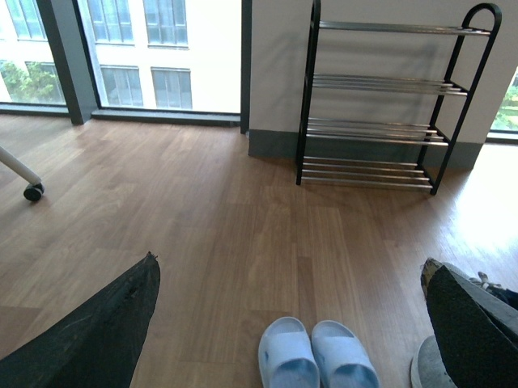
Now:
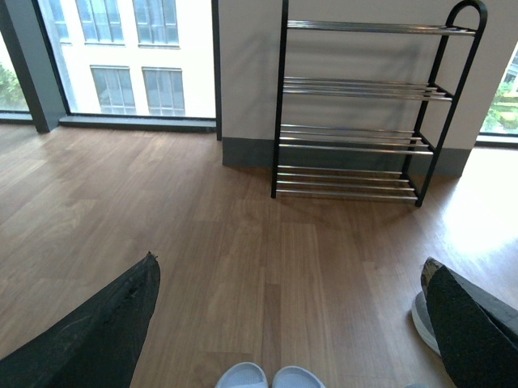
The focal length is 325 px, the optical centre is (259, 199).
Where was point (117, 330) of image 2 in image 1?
on the gripper
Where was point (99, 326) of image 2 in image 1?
on the gripper
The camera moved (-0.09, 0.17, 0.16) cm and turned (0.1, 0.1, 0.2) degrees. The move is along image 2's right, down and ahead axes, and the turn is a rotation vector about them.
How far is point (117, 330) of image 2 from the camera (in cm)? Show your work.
In image 1: it moves with the camera, so can't triangulate
Depth ≈ 7.6 cm
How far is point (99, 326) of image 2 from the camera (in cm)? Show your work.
In image 1: it moves with the camera, so can't triangulate
Depth ≈ 7.0 cm
